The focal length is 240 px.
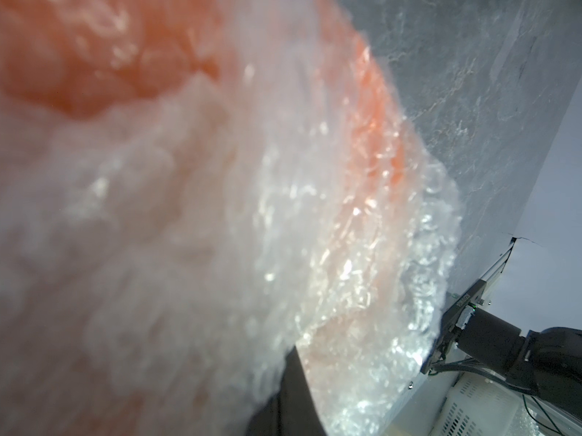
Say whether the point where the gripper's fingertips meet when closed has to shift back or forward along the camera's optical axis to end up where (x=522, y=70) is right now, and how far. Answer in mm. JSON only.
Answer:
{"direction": "forward", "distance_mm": 127}

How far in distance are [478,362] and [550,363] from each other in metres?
0.092

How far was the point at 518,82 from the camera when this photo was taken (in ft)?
0.742

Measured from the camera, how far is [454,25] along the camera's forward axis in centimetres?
12.5

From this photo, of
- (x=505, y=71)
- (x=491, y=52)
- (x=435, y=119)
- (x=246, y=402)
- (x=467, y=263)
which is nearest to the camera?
(x=246, y=402)

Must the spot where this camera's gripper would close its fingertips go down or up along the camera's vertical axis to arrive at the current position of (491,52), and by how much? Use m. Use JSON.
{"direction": "up", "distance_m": 0.148}

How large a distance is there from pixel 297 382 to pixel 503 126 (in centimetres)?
27.8

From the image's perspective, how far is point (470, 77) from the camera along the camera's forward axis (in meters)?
0.157

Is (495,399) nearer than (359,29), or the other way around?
(359,29)

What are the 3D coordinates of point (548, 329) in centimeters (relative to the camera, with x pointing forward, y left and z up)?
(31.7, -30.0, -12.2)

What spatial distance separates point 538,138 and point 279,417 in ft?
1.636

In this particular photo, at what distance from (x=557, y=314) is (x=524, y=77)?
0.547 m

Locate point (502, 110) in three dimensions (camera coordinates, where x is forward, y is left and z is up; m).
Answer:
(0.222, -0.176, 0.085)

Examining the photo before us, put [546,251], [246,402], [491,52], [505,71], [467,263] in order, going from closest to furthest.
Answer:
1. [246,402]
2. [491,52]
3. [505,71]
4. [467,263]
5. [546,251]

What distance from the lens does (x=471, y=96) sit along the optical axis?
0.548ft

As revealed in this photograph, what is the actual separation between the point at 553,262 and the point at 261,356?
2.319ft

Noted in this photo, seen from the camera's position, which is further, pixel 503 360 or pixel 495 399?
pixel 495 399

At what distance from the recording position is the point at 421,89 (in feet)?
0.403

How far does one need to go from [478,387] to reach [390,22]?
2.487ft

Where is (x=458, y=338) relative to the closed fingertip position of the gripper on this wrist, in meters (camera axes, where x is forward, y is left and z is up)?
(0.263, -0.235, -0.105)

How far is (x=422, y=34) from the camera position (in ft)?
0.359

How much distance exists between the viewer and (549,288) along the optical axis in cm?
55.0

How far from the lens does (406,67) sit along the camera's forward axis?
109 mm

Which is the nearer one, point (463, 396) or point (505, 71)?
point (505, 71)

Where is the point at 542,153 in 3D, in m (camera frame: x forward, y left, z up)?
(0.458, -0.427, 0.103)

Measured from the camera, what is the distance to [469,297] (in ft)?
1.232

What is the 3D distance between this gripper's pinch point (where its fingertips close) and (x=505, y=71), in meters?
0.246
